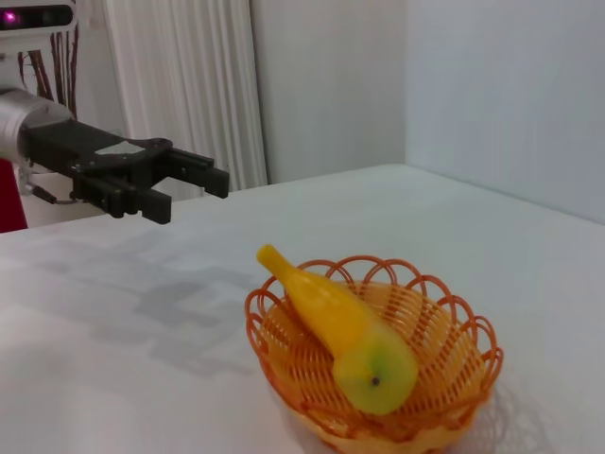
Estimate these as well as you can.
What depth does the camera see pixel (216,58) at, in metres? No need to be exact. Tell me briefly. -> The distance between the lens and pixel (216,58) is 1.79 metres.
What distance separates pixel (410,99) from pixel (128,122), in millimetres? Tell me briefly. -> The real-world distance between pixel (410,99) and pixel (128,122) is approximately 1087 millimetres.
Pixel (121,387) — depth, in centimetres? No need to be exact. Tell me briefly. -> Pixel (121,387) has a depth from the camera of 36 centimetres.
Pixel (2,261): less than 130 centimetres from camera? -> Yes.
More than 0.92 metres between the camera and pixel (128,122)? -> Yes.
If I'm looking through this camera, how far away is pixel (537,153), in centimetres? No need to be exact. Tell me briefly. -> In this image, the depth of pixel (537,153) is roughly 63 centimetres.
